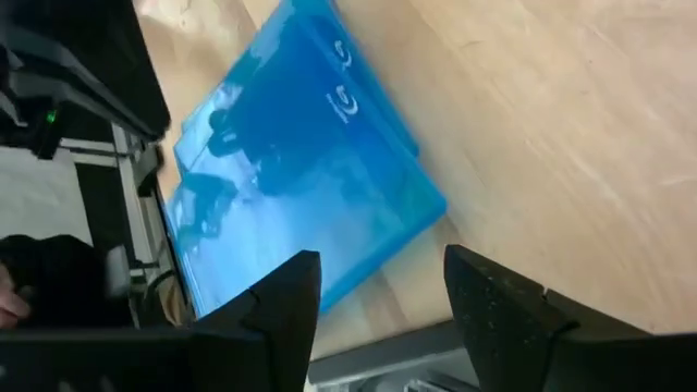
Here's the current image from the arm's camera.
Question: Please tell me the depth of the point at <26, 197> as seen from the camera.
1. 7852 mm
2. 1832 mm
3. 3793 mm
Answer: 2

Question: i need the depth for the point at <352, 162>
1. 37 mm
2. 158 mm
3. 77 mm
Answer: 2

Question: Can you tell how far the point at <357, 304> is from the camera?
1. 130 mm
2. 198 mm
3. 85 mm
4. 55 mm
Answer: 2

Question: Using depth, how far is the point at <578, 223> from the point at <357, 304>?
1. 116 mm
2. 52 mm
3. 78 mm
4. 173 mm
Answer: 1

Question: What distance is the point at <361, 96> from the camera at?
1. 281 mm
2. 91 mm
3. 160 mm
4. 52 mm
Answer: 3

Question: Say whether the point at <335, 119> is located less than 80 mm from the camera that shot this.
1. Yes
2. No
Answer: 2

Question: Along the viewing direction, how far away is the point at <578, 223>?
1. 560 mm
2. 277 mm
3. 138 mm
Answer: 3

